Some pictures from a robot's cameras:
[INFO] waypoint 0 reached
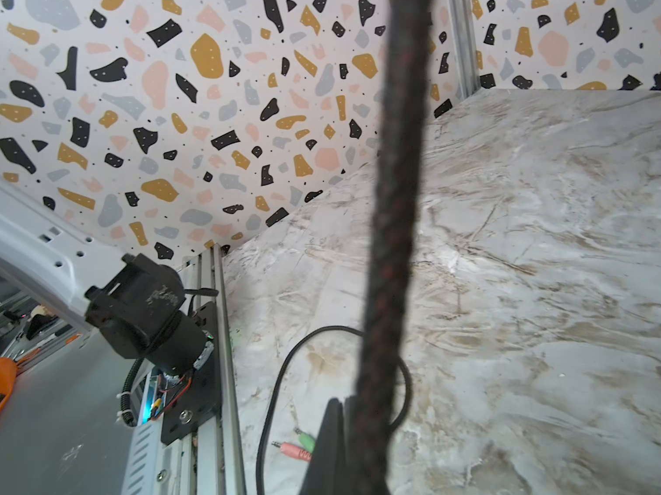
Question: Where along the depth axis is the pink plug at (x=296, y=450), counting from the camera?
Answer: 266 millimetres

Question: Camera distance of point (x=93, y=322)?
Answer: 311 millimetres

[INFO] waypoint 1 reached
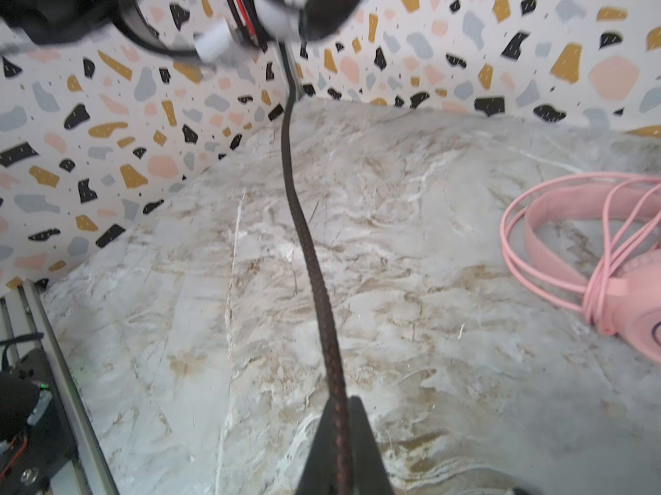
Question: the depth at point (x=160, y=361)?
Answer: 379 millimetres

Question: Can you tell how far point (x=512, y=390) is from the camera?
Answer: 256 millimetres

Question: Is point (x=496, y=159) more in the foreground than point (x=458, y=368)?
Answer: nope

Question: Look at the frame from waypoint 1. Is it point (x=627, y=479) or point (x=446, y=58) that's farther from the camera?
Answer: point (x=446, y=58)

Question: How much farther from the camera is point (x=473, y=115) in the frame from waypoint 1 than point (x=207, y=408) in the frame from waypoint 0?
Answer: 246 millimetres

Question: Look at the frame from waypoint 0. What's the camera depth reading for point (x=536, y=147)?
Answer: 440 millimetres

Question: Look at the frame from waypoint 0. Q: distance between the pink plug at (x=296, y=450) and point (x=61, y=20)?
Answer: 672 millimetres

